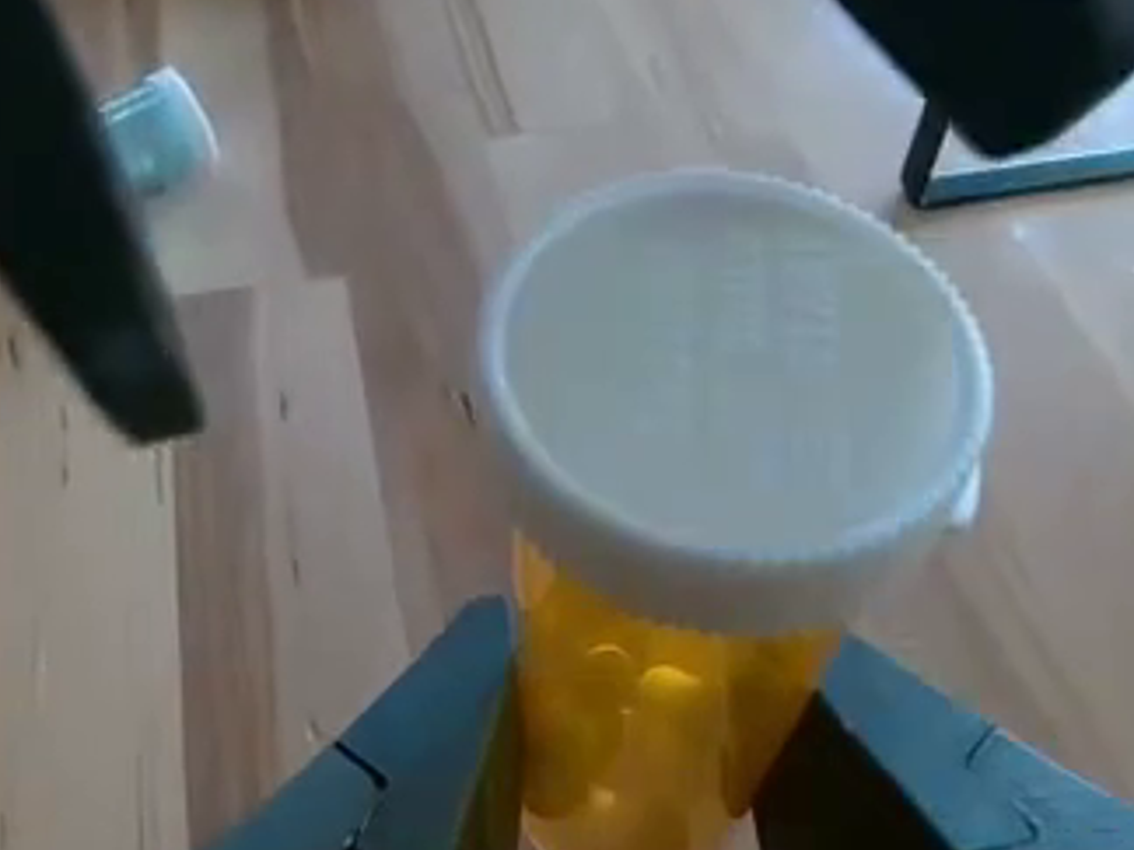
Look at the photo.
(1) Would the white cap @ 733,348 go between two walls 4 centimeters apart? True or false?
Solution: true
